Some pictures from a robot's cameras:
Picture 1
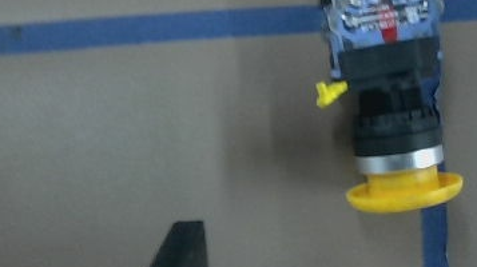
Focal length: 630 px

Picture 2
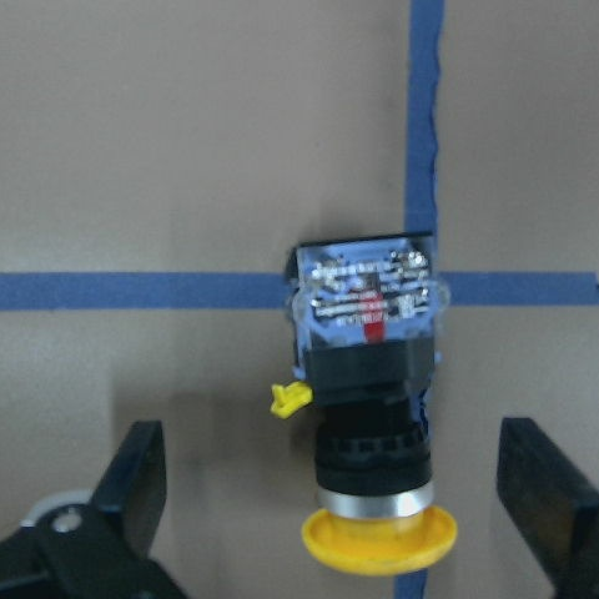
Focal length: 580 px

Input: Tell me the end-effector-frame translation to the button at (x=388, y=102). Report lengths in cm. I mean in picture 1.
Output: To get to the button at (x=388, y=102): 0.6 centimeters to the right, 2.7 centimeters up and 4.7 centimeters forward.
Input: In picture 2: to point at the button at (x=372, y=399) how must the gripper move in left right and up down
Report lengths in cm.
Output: Move 0.9 centimeters to the right and 1.8 centimeters up.
